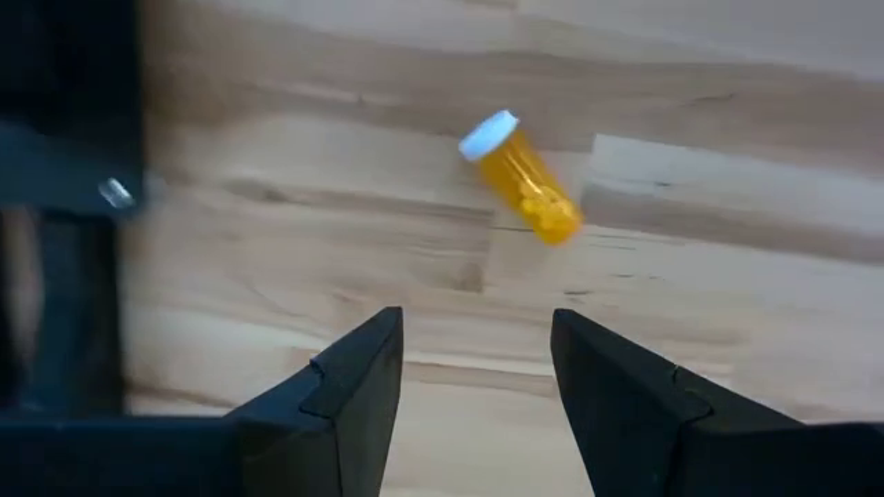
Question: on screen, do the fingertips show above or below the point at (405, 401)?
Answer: Above

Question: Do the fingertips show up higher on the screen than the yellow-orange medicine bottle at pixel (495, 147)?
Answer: No

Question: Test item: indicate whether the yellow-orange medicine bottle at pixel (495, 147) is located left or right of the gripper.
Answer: Right

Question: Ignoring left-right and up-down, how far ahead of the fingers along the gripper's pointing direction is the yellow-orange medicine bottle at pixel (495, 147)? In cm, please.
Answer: Approximately 10.5 centimetres

